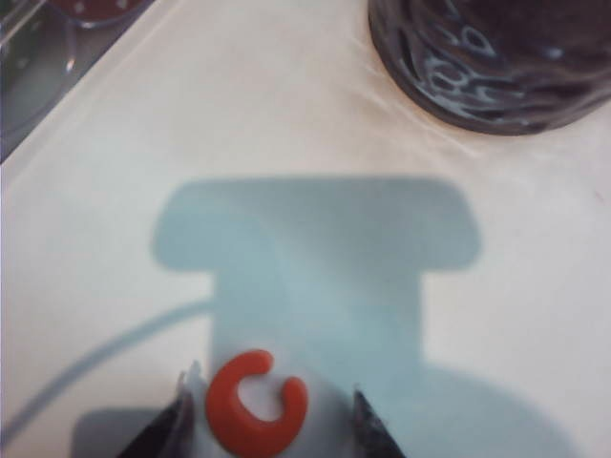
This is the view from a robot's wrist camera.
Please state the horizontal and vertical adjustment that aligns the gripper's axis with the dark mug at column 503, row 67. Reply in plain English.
You'd move 1.8 in to the right and 2.5 in up.
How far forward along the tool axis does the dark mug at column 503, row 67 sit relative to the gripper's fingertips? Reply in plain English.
Around 1.0 in forward.
